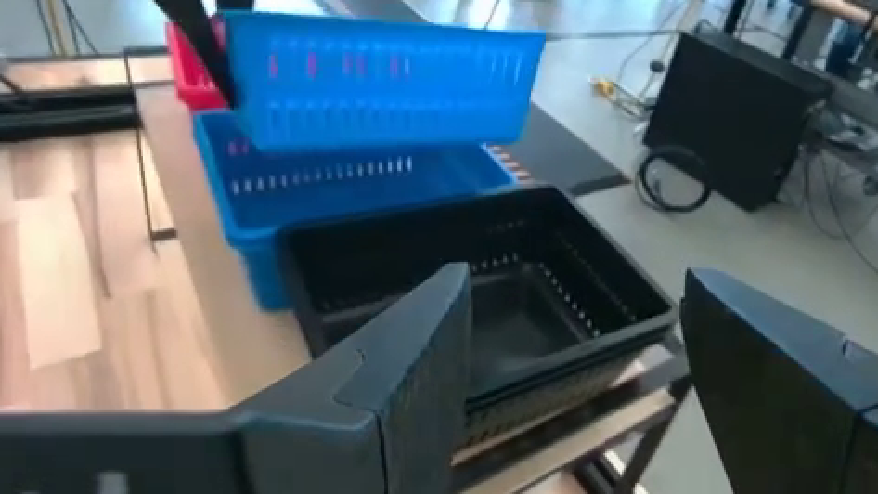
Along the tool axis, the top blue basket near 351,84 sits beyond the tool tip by 16.8 cm.
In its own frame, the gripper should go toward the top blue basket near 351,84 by 8.9 cm to the left and 0.2 cm up.
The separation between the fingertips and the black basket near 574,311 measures 22.8 cm.
